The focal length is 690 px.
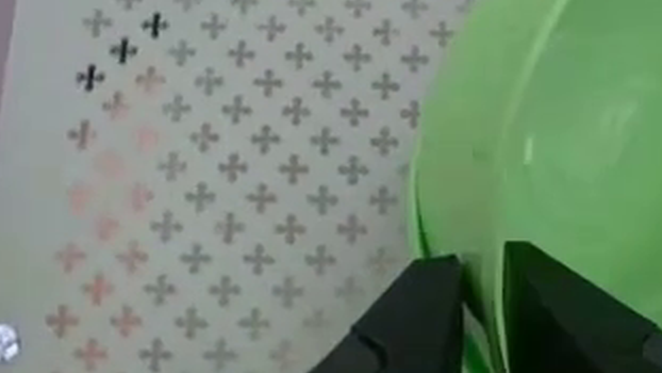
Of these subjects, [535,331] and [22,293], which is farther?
[22,293]

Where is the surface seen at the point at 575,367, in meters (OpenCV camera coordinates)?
(0.025, 0.019, 0.070)

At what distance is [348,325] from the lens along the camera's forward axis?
17.6 cm

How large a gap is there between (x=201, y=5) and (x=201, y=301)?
80mm

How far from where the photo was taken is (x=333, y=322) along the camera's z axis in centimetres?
17.7

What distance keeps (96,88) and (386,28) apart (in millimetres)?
80

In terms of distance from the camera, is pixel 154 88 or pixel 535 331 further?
pixel 154 88

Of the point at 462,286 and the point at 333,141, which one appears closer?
the point at 462,286

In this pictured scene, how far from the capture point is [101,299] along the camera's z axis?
7.18 inches

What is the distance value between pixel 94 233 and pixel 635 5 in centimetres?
14.3

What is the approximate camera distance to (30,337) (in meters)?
0.182

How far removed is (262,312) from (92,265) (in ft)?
0.148

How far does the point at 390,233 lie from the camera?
180 mm

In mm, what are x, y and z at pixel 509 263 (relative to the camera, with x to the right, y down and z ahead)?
(26, 11, 97)

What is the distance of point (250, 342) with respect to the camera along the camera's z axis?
0.177 meters

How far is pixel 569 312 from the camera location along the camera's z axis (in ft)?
0.254

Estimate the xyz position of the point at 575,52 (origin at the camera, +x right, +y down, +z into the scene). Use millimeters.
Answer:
(52, -29, 141)

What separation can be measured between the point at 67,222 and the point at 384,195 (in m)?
0.082

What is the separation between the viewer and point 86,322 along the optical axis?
0.182m

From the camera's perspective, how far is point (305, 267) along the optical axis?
179mm
